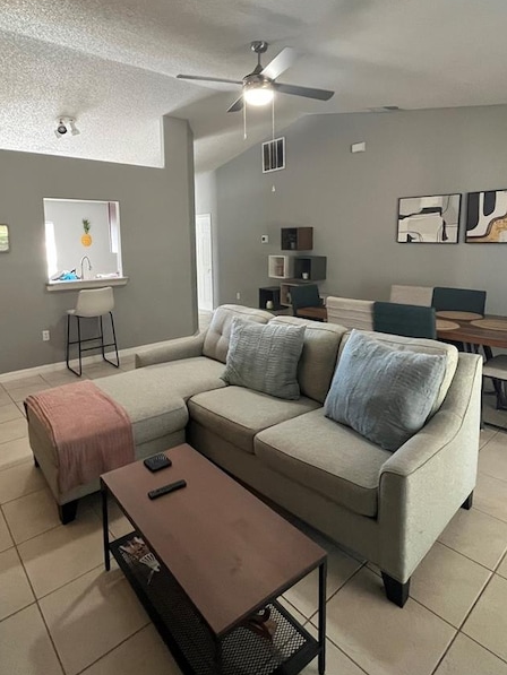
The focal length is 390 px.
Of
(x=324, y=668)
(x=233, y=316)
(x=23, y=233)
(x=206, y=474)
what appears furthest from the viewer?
(x=23, y=233)

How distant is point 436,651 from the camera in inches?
61.5

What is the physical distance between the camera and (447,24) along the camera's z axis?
2.08m

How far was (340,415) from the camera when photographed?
6.89ft

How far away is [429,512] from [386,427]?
0.35m

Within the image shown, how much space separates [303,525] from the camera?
211cm

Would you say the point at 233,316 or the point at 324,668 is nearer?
the point at 324,668

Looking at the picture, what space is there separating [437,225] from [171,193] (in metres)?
3.29

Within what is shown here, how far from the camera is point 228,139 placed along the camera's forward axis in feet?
19.2

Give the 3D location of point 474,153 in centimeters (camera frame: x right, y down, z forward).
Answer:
(233, -198, 410)

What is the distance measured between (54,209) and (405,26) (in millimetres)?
6736

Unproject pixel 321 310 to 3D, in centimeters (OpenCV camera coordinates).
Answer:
(77, -34, 454)

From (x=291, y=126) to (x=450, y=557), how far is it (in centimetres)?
565

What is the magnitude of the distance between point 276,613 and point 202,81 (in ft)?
10.7

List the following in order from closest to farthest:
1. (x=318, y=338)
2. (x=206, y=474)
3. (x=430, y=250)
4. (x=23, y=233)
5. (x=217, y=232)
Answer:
(x=206, y=474)
(x=318, y=338)
(x=23, y=233)
(x=430, y=250)
(x=217, y=232)

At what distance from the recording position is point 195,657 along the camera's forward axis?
1.44 metres

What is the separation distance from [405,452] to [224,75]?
3405mm

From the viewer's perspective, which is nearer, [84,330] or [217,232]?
[84,330]

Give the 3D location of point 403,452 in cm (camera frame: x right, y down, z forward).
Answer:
(59, 44, 168)

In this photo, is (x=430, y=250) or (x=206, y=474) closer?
(x=206, y=474)

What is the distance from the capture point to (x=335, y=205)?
5.45 metres

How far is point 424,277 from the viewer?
15.7 ft

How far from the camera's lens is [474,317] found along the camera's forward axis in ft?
12.3
